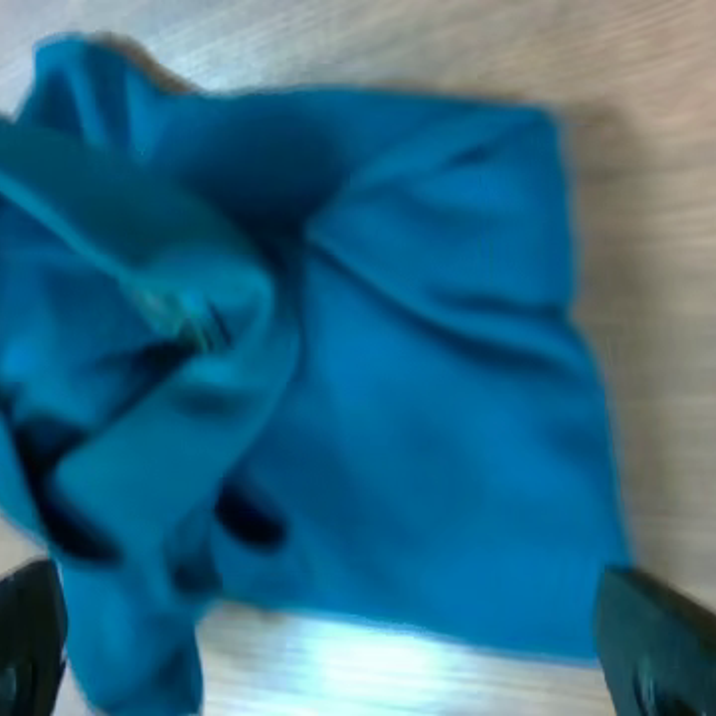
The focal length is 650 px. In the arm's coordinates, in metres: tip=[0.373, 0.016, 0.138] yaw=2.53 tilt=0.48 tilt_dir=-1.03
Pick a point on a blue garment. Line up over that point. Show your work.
Blue garment: at (211, 299)
Going straight down, the gripper lands at: (506, 394)
Gap right in the image ~ -0.083 m
Gap up in the image ~ 0.027 m
Image right, in the arm's axes = (cos(yaw), sin(yaw)) = (cos(2.53), sin(2.53)) = (-0.819, 0.574)
Image up, in the arm's axes = (-sin(yaw), cos(yaw)) = (-0.574, -0.819)
Move = gap right * image right + gap up * image up = -0.083 * (-0.819, 0.574) + 0.027 * (-0.574, -0.819) = (0.052, -0.070) m
Target = tip + move = (0.373, 0.016) + (0.052, -0.070) = (0.425, -0.054) m
Distance to move = sqrt(0.052**2 + (-0.070)**2) = 0.087 m
Lined up to begin with (within 0.02 m)? 0.087 >= 0.02, so no
